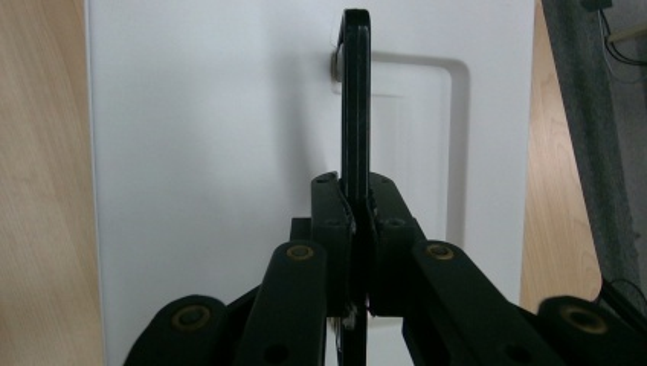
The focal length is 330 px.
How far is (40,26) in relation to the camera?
0.26 m

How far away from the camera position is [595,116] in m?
1.22

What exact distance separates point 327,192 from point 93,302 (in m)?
0.28

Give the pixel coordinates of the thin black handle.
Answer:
(354, 98)

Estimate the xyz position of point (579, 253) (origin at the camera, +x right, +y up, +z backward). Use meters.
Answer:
(0.304, -0.085, -0.391)

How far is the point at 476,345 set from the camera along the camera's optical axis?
0.159ft

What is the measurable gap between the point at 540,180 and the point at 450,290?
0.39 metres

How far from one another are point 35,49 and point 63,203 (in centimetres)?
12.3

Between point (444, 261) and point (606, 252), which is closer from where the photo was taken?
point (444, 261)

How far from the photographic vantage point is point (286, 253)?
7.2 centimetres

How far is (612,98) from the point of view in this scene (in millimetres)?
1238

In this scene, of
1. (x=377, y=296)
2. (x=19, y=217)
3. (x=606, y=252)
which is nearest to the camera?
(x=377, y=296)

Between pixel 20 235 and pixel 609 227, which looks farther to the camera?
pixel 609 227

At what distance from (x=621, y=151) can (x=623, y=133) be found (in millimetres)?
70

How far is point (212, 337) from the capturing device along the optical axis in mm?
52

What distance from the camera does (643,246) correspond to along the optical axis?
51.17 inches

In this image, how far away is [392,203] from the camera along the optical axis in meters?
0.09

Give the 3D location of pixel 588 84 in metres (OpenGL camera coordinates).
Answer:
(0.977, 0.361, -1.211)
